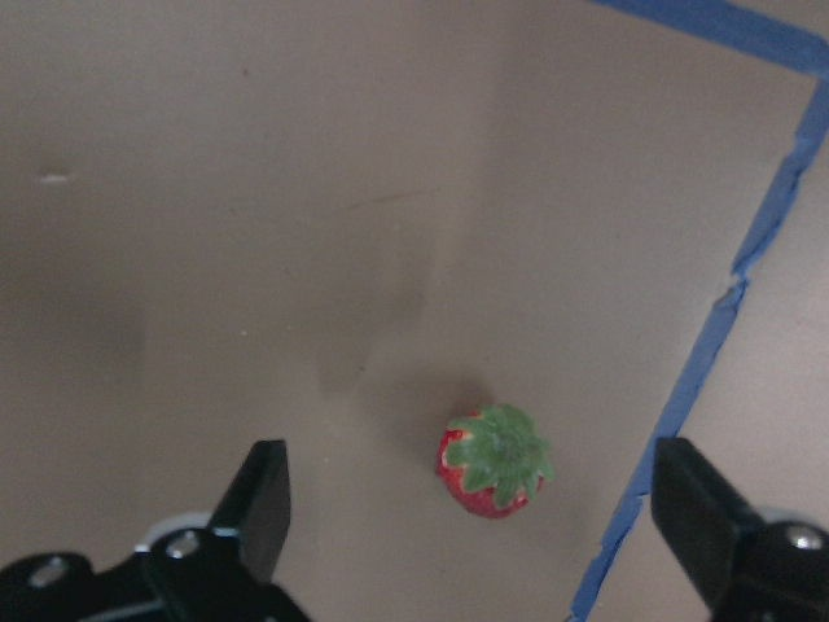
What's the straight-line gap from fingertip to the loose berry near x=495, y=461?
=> roughly 1.0 centimeters
